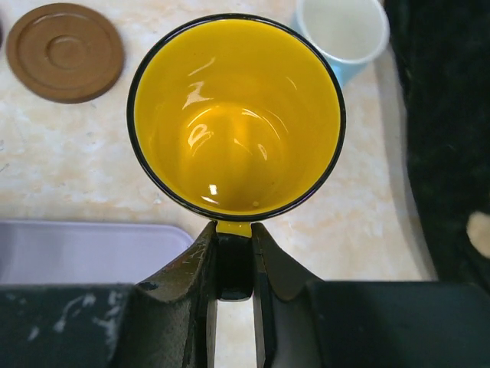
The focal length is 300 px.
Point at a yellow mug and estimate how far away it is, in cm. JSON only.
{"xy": [237, 109], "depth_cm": 17.6}
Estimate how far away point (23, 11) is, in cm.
31.2
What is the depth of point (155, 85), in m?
0.13
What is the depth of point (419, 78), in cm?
32.6
